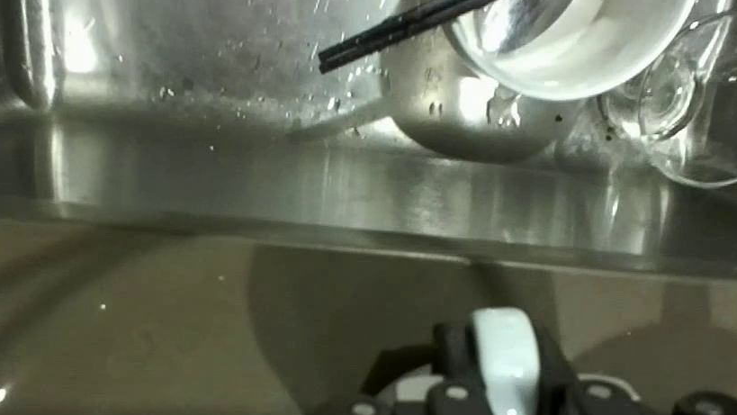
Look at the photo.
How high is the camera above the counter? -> about 19.0 cm
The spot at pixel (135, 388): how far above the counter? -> about 0.0 cm
